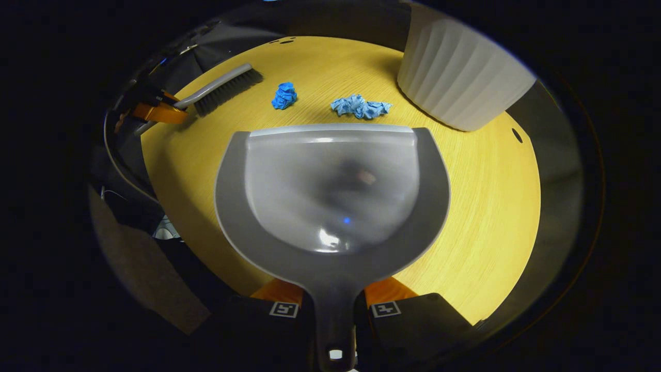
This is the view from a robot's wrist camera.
Please report the distance between the lens and the surface at [392, 96]. Reply in plain English.
It's about 209 millimeters away.
distance from the surface at [351, 104] to the surface at [392, 96]? Reply in plain English.
About 89 millimeters apart.
Compute the depth of the surface at [389, 188] in camera coordinates. Reply in plain English.
The camera is 151 millimeters from the surface at [389, 188].
Depth estimate for the surface at [351, 104], please. Reply in plain English.
180 millimeters or so.
How much distance separates the camera from the surface at [241, 134]? Reply in plain English.
About 155 millimeters from the camera.
